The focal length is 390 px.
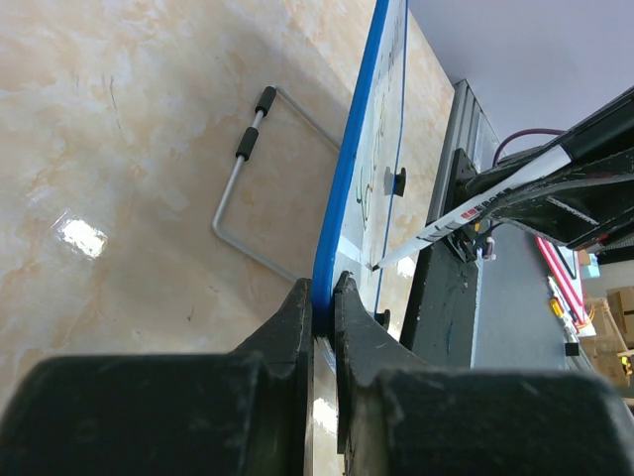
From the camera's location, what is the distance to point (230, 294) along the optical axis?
0.820 feet

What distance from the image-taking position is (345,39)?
0.442 m

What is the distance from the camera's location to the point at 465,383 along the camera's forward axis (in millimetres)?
32

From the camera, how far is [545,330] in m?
0.735

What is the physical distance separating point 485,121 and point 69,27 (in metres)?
0.744

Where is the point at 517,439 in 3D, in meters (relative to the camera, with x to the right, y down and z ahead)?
(0.015, 0.016, 0.030)

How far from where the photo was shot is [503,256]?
0.661 meters

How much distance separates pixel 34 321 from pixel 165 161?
11.3 cm

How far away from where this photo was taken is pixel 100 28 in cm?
22.7

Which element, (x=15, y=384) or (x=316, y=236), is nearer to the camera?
(x=15, y=384)

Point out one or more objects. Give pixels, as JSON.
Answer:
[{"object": "bent metal wire stand", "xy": [232, 179]}]

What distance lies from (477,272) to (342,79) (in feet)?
1.073

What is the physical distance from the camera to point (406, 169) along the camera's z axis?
0.476 meters

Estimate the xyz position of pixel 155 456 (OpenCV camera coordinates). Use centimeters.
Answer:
(-1.3, 1.6, 2.9)

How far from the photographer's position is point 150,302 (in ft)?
0.691

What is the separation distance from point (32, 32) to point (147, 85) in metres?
0.059

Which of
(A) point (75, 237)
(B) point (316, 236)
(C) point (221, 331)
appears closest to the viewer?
(A) point (75, 237)

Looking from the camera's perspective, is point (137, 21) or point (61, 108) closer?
point (61, 108)
